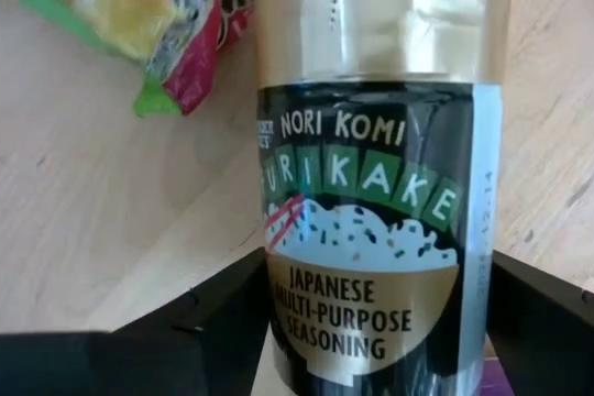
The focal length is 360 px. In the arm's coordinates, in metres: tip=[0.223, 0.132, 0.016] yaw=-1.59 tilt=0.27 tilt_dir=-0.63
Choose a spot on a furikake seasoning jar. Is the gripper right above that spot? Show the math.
Furikake seasoning jar: pixel (371, 209)
Where the gripper would land: (371, 260)
Offset right in the picture ≈ -0.010 m
Offset up in the picture ≈ 0.022 m
Picture right, in the arm's axes = (cos(yaw), sin(yaw)) = (cos(-1.59), sin(-1.59)) = (-0.019, -1.000)
Picture up, in the arm's axes = (-sin(yaw), cos(yaw)) = (1.000, -0.019)
Move = offset right * picture right + offset up * picture up = -0.010 * (-0.019, -1.000) + 0.022 * (1.000, -0.019) = (0.022, 0.010) m
New position = tip + move = (0.223, 0.132) + (0.022, 0.010) = (0.245, 0.142) m
Length of the move = sqrt(0.022^2 + 0.010^2) = 0.024 m
Lined up (within 0.02 m)? 0.024 >= 0.02, so no
